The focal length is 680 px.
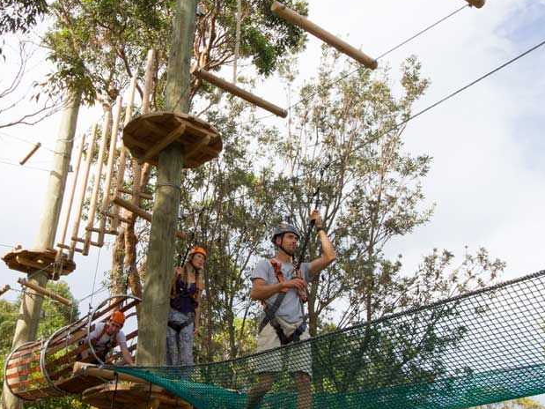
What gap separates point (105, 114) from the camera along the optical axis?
7.01 metres

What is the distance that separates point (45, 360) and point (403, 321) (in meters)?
3.22

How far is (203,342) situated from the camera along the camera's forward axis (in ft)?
33.6

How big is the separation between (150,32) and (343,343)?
325 inches

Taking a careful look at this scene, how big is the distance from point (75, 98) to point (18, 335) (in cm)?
307

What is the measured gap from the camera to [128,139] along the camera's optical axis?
16.2 feet

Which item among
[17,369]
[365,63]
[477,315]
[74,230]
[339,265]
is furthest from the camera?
[339,265]

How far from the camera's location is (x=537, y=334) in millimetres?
2673

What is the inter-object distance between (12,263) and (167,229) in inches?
165

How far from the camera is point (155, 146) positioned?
16.2ft

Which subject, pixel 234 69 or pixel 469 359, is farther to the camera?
pixel 234 69

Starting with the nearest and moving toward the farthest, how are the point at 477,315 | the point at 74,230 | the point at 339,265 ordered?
the point at 477,315
the point at 74,230
the point at 339,265

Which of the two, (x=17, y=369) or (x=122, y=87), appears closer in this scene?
(x=17, y=369)

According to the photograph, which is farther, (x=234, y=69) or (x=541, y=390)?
(x=234, y=69)

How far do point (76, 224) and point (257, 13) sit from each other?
562cm

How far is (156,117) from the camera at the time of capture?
186 inches

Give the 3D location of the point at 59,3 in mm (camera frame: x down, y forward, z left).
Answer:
(-3027, 10280, 3220)

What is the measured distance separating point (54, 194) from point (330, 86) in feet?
15.4

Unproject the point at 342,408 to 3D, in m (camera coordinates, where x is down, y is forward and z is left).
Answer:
(0.93, 3.12, -0.32)

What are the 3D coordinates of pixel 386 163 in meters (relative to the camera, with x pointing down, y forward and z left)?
(-0.66, 11.00, -1.84)

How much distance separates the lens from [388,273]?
10218 millimetres

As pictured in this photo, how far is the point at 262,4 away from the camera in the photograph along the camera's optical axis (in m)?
10.8

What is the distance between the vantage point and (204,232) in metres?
10.5
